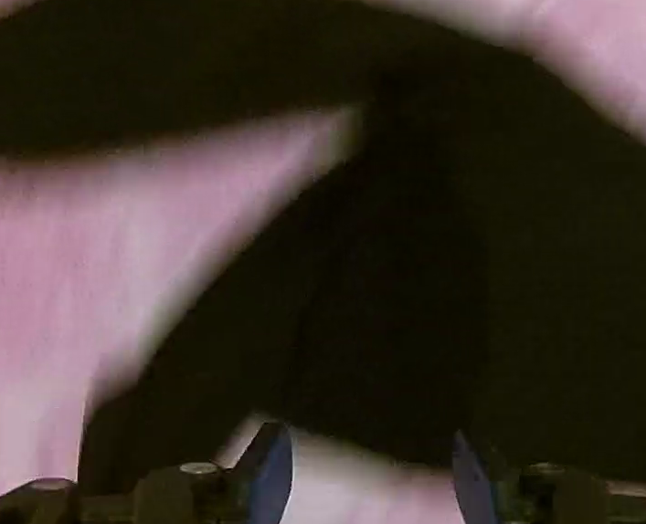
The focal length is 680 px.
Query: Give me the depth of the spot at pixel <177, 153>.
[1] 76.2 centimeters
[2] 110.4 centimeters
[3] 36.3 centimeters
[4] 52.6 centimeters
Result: 3
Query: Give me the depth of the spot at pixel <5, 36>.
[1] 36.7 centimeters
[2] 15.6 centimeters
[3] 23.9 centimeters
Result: 1
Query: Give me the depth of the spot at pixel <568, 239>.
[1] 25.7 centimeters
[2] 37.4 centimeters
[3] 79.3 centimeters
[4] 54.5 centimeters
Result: 2
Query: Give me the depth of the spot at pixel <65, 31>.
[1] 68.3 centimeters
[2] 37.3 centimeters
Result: 2
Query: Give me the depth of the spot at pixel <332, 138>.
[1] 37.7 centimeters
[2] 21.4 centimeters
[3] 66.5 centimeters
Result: 1
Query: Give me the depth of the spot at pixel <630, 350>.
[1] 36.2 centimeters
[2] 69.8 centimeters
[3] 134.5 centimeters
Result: 1
